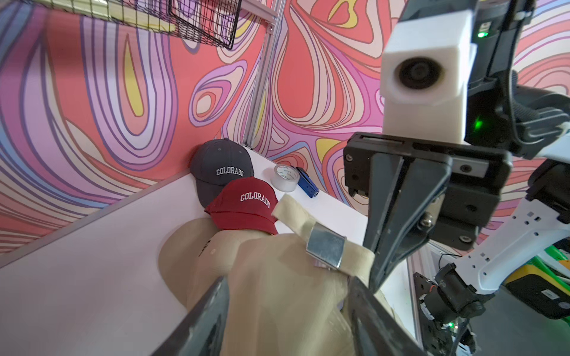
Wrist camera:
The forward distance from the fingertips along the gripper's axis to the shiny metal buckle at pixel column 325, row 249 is 0.018 m.
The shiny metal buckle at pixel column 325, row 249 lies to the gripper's right.
